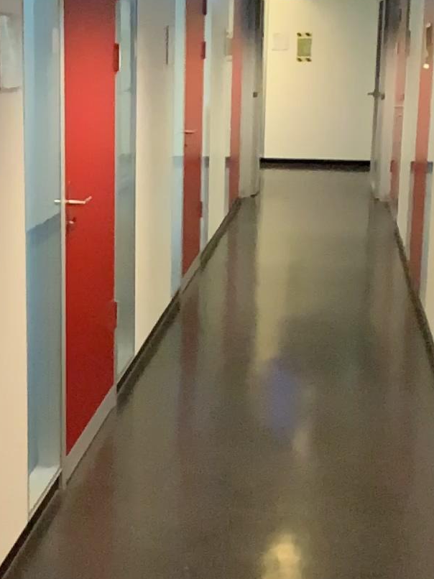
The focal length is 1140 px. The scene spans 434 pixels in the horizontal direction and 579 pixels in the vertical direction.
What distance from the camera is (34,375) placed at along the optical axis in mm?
3993

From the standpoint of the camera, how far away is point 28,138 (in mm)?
3783

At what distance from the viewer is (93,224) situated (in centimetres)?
478

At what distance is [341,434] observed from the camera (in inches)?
190

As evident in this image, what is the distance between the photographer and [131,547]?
3.77 metres

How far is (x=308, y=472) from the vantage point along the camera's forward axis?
4.42m
